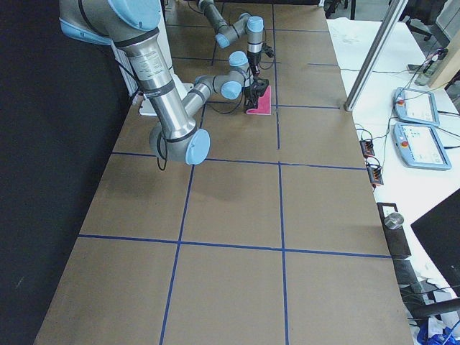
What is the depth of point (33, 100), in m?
0.84
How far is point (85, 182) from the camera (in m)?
1.23
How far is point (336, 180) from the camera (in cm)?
118.8
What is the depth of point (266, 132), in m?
1.35
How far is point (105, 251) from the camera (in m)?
1.00
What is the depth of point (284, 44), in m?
1.82
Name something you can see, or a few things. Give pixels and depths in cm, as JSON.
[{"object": "pink towel white edge", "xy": [264, 108], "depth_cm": 144.6}, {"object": "black tray block", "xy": [396, 240], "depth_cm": 106.6}, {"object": "metal cup", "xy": [392, 221], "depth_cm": 108.1}, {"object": "black monitor", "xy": [438, 231], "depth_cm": 88.2}, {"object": "orange black connector box", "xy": [366, 145], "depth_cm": 138.0}, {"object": "aluminium frame post", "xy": [392, 13], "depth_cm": 102.5}]
